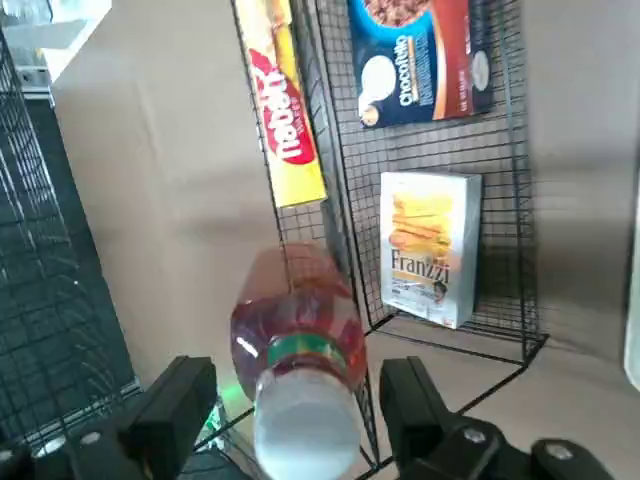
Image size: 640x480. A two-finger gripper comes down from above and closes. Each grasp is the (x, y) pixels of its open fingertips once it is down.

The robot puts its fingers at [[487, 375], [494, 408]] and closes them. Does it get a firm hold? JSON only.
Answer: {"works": true}

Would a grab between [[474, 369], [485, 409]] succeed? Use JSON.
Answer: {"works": true}

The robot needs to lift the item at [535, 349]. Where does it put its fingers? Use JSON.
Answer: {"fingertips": [[487, 376], [497, 405]]}

